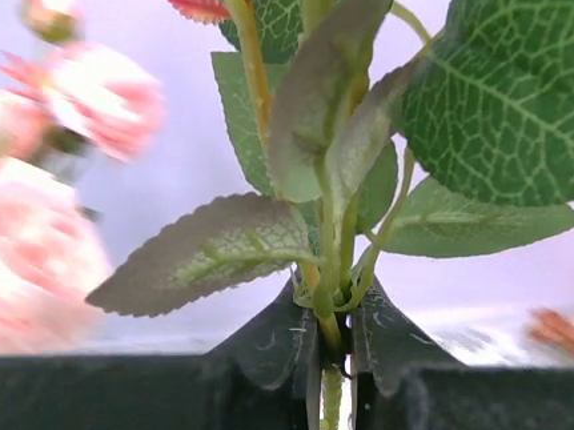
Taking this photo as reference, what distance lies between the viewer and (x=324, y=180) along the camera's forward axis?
9.9cm

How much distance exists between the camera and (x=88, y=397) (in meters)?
0.035

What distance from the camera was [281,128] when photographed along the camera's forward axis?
0.295 feet

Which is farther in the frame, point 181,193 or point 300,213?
point 181,193

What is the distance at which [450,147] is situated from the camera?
8.2 cm

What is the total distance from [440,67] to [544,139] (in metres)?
0.023

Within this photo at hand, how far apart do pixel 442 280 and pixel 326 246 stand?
0.577m

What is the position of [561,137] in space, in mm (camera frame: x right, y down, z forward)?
(38, -11, 67)

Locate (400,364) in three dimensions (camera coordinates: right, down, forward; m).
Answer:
(0.017, 0.022, 0.076)

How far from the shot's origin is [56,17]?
31.9cm

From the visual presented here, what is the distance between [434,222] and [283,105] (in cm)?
4.9

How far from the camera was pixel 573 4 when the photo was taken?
0.065 metres

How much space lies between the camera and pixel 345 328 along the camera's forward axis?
0.113 meters

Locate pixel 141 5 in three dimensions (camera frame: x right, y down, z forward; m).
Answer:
(-0.123, -0.179, 0.453)

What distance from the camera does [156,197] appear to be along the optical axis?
563mm

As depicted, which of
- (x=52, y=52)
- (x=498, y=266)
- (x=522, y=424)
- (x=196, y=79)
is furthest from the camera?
(x=498, y=266)

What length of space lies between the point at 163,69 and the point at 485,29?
1.460 feet

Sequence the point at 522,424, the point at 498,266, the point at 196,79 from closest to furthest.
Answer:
the point at 522,424
the point at 196,79
the point at 498,266

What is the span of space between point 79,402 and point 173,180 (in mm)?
529

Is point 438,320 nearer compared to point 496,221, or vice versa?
point 496,221

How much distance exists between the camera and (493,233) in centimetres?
11.2
